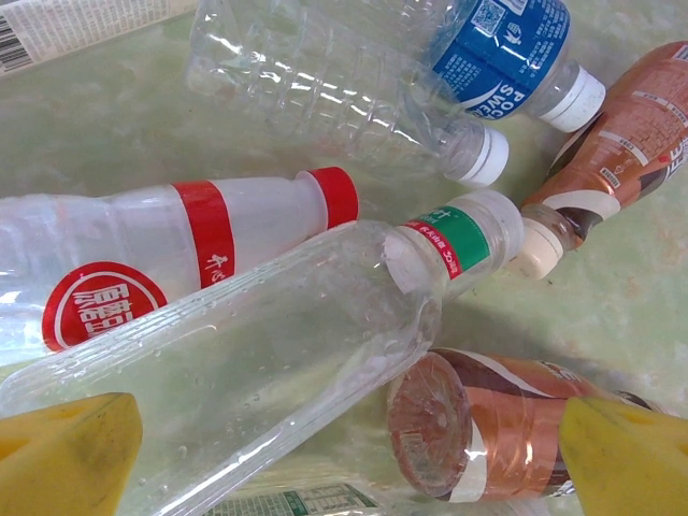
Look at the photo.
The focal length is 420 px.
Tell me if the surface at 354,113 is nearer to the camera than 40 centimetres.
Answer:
yes
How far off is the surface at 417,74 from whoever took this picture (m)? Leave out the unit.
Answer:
0.191
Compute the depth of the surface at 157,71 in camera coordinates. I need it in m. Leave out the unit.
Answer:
0.196
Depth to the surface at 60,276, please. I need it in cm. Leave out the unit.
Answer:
12.5
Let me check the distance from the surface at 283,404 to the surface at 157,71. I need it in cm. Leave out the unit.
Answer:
16.4
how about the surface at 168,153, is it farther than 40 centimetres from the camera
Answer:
no
